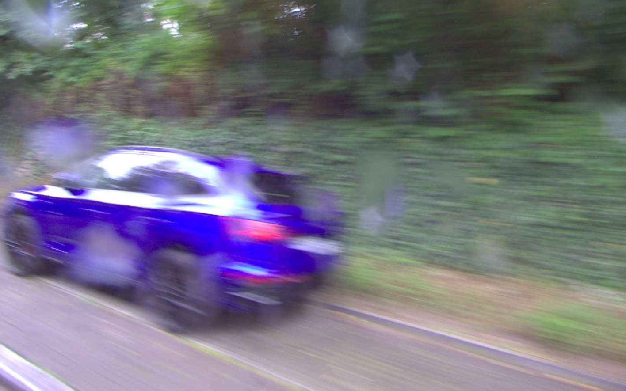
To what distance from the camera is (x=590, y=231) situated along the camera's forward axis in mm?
5035

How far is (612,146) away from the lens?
4.90m

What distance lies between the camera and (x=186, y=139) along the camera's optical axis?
8970 millimetres

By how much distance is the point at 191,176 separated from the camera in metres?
4.20

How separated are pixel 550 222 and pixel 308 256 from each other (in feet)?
10.4

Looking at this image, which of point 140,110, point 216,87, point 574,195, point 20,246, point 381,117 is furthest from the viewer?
point 140,110

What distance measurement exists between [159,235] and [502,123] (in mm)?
4491

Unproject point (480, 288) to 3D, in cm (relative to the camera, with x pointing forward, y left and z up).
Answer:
(524, -206, -110)

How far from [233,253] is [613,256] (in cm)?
425

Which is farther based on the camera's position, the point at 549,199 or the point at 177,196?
the point at 549,199

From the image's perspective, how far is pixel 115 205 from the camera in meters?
4.50

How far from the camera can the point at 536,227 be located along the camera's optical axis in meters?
5.32

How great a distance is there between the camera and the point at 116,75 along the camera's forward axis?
10180mm

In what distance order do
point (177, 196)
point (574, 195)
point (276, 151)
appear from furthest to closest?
point (276, 151) → point (574, 195) → point (177, 196)

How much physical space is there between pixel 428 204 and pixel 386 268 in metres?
1.06

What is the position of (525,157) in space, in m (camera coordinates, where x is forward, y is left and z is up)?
(5.33, -2.66, 0.45)

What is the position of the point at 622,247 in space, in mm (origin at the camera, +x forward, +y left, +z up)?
(4748, -3509, -569)

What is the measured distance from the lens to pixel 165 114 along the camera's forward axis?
9915mm

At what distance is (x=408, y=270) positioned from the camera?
19.4ft

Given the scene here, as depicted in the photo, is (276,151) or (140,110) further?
(140,110)

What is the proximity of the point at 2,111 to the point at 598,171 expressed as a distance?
57.4 feet

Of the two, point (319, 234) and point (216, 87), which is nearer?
point (319, 234)

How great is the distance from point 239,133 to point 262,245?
4837mm
